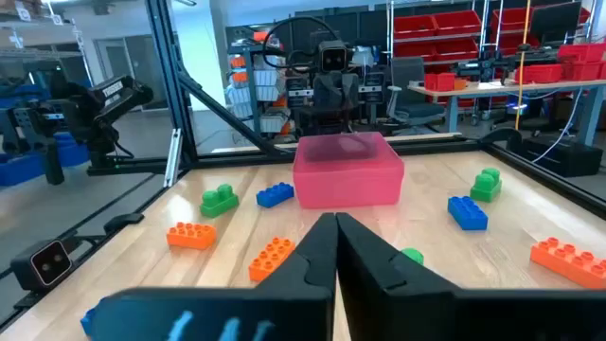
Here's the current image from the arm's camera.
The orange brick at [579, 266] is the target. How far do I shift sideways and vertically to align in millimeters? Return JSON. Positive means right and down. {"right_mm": 269, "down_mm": 142}
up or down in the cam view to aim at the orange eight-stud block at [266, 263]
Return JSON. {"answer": "down"}
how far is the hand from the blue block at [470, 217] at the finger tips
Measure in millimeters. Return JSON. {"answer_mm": 375}
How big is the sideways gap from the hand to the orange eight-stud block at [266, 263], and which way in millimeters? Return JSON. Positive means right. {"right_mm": -55}
